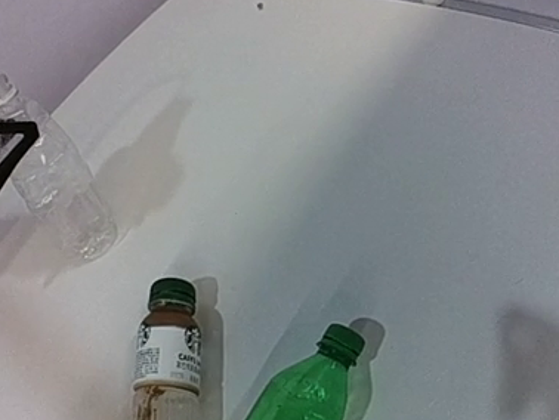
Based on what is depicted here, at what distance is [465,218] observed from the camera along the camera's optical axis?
0.410m

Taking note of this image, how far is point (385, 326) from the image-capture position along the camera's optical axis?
38.0 cm

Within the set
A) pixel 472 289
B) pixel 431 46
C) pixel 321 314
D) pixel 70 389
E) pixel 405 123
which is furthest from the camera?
pixel 431 46

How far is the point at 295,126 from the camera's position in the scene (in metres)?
0.532

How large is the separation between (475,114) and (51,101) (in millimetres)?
652

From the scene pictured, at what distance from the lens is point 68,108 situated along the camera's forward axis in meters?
0.702

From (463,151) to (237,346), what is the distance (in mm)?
270

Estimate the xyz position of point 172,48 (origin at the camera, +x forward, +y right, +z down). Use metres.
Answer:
(0.702, -0.160, -0.234)

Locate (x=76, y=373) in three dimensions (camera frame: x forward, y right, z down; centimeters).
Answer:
(44.1, -19.6, 15.5)

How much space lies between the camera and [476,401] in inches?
12.77

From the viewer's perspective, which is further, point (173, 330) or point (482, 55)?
point (482, 55)

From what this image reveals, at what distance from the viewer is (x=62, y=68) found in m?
0.764

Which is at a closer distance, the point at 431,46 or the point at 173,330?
the point at 173,330

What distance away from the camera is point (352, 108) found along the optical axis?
523 mm

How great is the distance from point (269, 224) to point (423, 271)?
0.150 metres

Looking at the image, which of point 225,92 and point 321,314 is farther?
point 225,92

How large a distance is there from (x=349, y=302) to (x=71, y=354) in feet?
0.902

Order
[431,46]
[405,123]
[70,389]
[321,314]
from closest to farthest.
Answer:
[321,314] → [70,389] → [405,123] → [431,46]

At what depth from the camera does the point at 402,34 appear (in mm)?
569

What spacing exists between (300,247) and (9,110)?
28.9 cm

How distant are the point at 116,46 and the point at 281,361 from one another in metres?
0.671

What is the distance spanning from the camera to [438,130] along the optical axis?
472 mm

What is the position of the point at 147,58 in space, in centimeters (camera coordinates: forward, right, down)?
(71.0, -19.9, -22.2)
